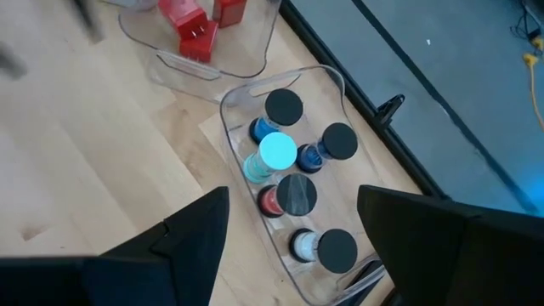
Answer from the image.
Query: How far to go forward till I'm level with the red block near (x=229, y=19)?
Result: Approximately 38.4 centimetres.
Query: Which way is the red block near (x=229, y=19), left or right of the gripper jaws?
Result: Should be left.
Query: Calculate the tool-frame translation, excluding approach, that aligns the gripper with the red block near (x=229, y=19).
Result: Move 7.5 centimetres to the left and 9.8 centimetres up.
